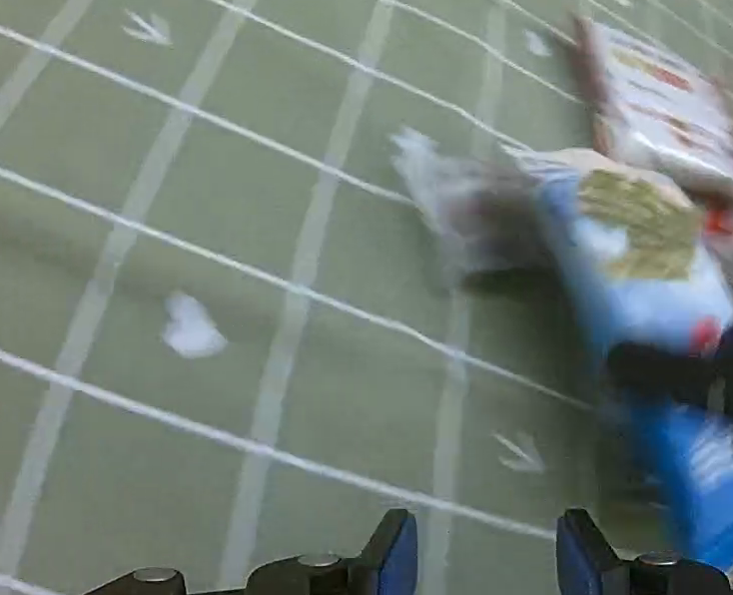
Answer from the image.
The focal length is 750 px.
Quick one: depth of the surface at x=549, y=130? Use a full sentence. The distance from the camera to the surface at x=549, y=130 is 29.4 centimetres.
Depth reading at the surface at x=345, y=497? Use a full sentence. The surface at x=345, y=497 appears at a camera distance of 18.3 centimetres.
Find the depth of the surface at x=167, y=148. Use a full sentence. The z-distance from the camera to the surface at x=167, y=148 is 21.2 centimetres.
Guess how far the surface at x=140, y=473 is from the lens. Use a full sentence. The depth at the surface at x=140, y=473 is 16.6 centimetres.
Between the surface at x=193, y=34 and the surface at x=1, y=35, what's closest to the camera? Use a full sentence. Of the surface at x=193, y=34 and the surface at x=1, y=35, the lower depth value goes to the surface at x=1, y=35.
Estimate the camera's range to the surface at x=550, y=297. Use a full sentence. The surface at x=550, y=297 appears at a camera distance of 24.8 centimetres.
